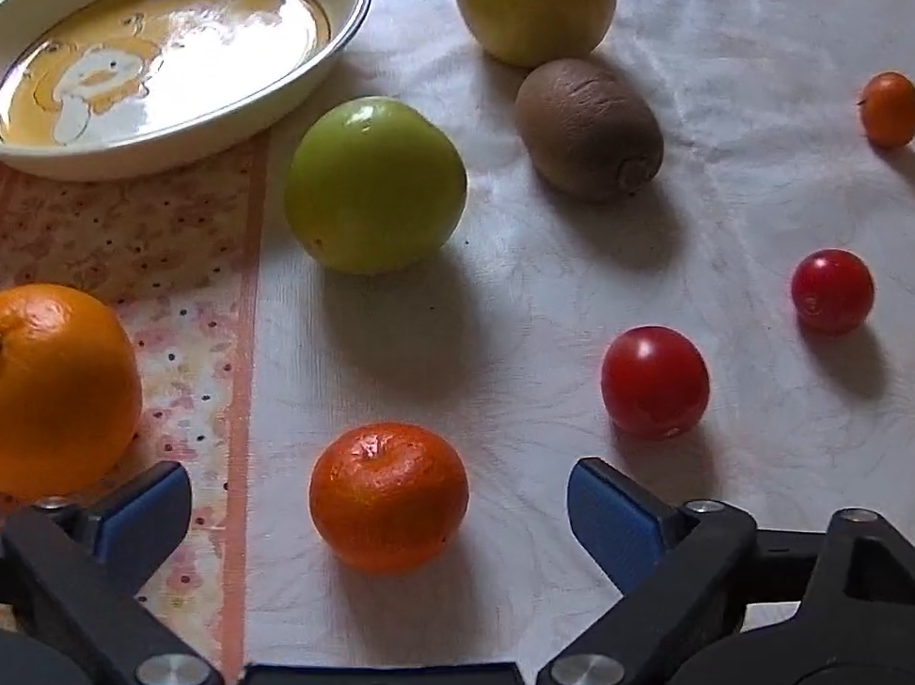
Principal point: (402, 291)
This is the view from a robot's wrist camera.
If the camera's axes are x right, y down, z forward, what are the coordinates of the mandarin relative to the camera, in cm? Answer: (0.2, 4.3, 15.9)
